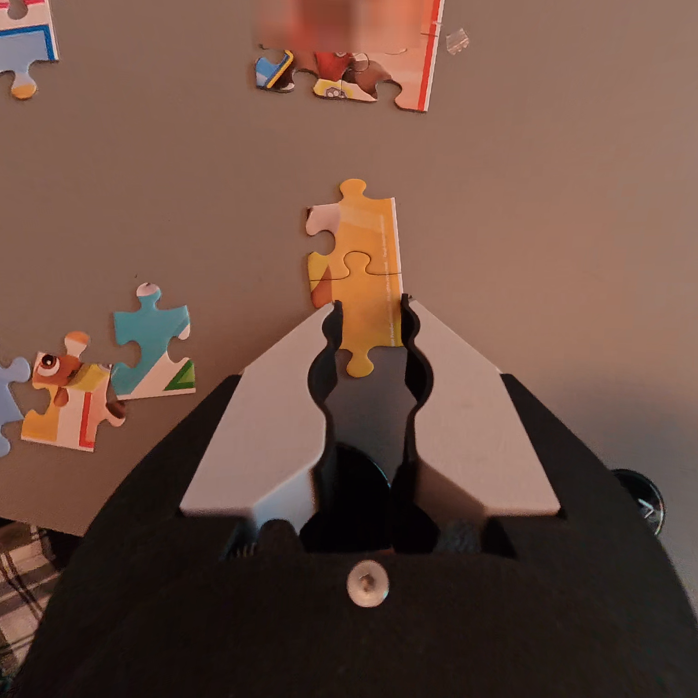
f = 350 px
Query: Which one's further back, the spot at x=125, y=172 or the spot at x=467, y=425?
Result: the spot at x=125, y=172
Query: Checking: how far is the spot at x=457, y=213 from the spot at x=387, y=193 (inches)?
Result: roughly 1.3 inches
Query: Camera-to-spot at x=317, y=374 range (inches)?
Result: roughly 3.8 inches
Query: How far into the scene is the spot at x=457, y=213, counting from the camera (inches)?
Result: roughly 6.0 inches
Query: Find the distance between the spot at x=125, y=172 and the spot at x=317, y=374. (Unit: inches)
Result: roughly 5.6 inches
